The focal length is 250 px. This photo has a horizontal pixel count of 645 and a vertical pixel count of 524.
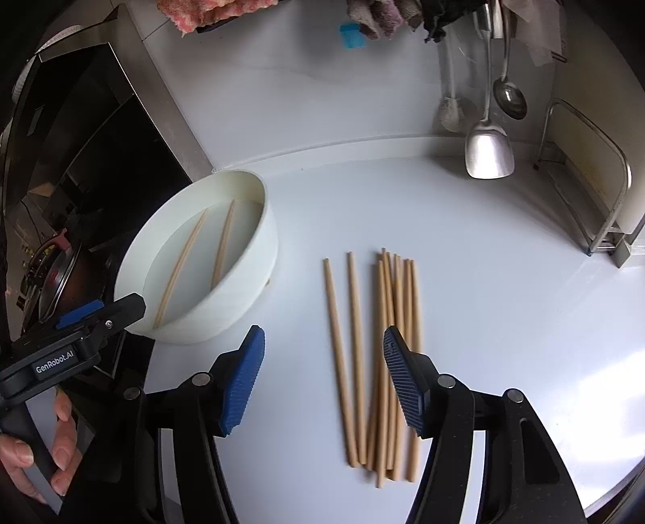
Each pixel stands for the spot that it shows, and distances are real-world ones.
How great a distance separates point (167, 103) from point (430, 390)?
1.761 ft

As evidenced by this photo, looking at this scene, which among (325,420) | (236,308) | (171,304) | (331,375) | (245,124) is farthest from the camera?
(245,124)

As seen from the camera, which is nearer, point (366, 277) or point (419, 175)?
point (366, 277)

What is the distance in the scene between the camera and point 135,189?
406 mm

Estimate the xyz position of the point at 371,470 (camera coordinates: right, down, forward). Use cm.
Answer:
(4.2, 17.5, 16.9)

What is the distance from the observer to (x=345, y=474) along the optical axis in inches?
6.85

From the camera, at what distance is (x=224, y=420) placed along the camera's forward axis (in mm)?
64

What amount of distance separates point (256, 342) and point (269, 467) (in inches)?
7.26

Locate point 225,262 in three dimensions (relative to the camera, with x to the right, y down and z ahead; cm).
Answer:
(-13.6, -1.7, 32.3)

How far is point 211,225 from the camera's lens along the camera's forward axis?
380 mm

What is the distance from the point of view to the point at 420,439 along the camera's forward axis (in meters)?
0.18

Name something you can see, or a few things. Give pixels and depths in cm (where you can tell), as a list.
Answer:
- basin (258, 258): 26.4 cm
- metal spatula (488, 149): 27.9 cm
- ladle (510, 97)

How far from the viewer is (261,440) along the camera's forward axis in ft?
0.68

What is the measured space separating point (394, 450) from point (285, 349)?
0.16 m

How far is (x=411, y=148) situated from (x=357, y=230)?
0.681 ft

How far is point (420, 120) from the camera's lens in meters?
0.35

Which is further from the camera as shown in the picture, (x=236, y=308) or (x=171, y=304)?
(x=171, y=304)

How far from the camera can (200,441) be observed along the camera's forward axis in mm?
49
